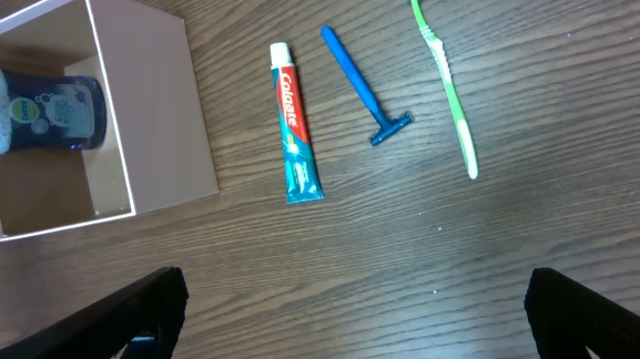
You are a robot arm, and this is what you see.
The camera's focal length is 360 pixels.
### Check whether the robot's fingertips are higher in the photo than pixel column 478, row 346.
Yes

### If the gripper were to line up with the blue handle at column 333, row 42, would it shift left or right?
Left

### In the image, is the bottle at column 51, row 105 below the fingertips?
No

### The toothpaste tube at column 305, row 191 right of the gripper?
No

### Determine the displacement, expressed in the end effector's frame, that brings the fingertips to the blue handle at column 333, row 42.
Left 1.7cm, up 3.2cm and forward 25.7cm

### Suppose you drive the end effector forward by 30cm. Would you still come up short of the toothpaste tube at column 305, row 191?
No

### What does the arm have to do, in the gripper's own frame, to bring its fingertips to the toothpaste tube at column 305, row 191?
Left 4.3cm, down 9.5cm and forward 21.8cm

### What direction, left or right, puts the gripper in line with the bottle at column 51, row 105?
Left

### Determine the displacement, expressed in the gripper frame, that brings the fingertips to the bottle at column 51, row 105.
Left 29.9cm, down 2.8cm and forward 26.9cm

